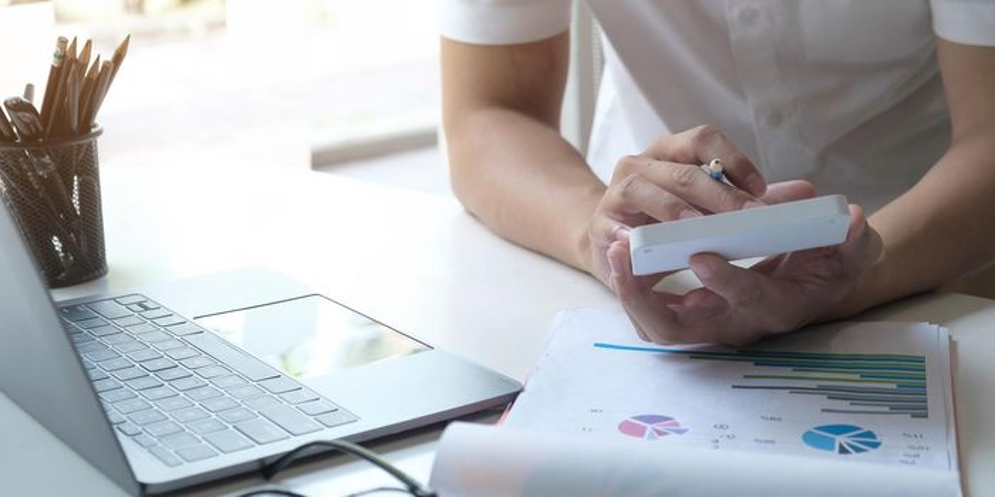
how far away is the laptop keyboard @ column 188, row 385 from the paper with chart @ column 752, row 391
A: 11.2 centimeters
B: 6.9 centimeters
C: 18.2 centimeters
D: 29.7 centimeters

D

I'm curious how wide the wooden pencil @ column 61, row 93 is.

0.7 centimeters

What is the depth value of the wooden pencil @ column 61, row 93?
A: 126.5 centimeters
B: 235.5 centimeters
C: 438.3 centimeters
D: 816.0 centimeters

A

